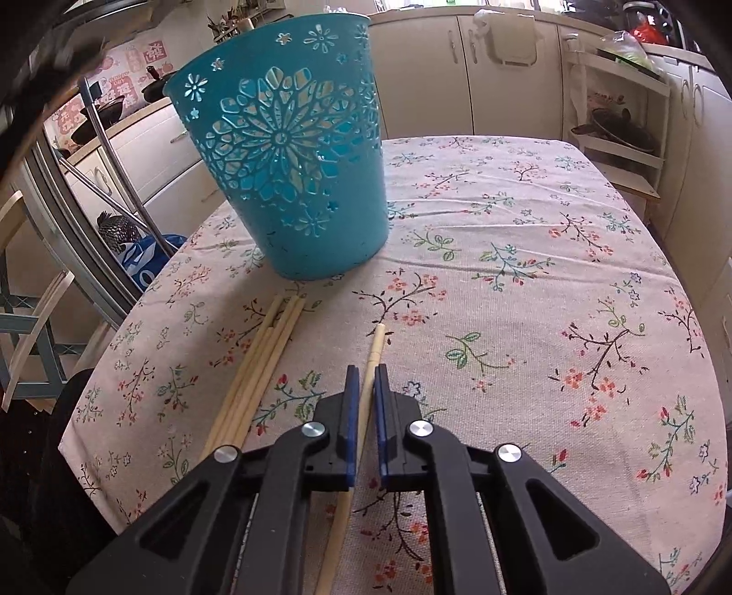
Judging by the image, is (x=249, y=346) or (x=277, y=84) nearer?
(x=277, y=84)

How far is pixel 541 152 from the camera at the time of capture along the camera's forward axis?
0.859ft

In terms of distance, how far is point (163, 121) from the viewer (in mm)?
748

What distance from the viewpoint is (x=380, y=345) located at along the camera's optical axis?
0.468ft

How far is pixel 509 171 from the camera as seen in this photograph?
24.2 cm

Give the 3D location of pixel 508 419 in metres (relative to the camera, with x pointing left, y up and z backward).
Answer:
(-0.059, -0.047, -0.102)

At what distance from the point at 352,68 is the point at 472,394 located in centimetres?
16.7

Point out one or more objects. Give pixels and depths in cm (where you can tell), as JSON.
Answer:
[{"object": "teal cut-out basket", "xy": [293, 156], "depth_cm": 12.2}, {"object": "single chopstick", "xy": [373, 353], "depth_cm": 13.9}, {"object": "floral tablecloth", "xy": [526, 275], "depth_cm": 15.2}, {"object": "white shelf rack", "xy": [627, 149]}]

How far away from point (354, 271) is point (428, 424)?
0.416 ft

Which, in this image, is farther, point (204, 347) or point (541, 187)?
point (541, 187)

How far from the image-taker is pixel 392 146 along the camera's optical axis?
13.72 inches

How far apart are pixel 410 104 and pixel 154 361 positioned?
3.867 ft

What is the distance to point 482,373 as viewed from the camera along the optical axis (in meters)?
0.120

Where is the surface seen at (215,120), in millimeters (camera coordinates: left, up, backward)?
(75, 91, -100)

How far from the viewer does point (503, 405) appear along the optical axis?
0.106 meters

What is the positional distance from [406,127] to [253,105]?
113.9 centimetres

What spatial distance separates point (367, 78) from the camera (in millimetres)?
118

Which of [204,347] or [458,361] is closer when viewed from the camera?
[458,361]
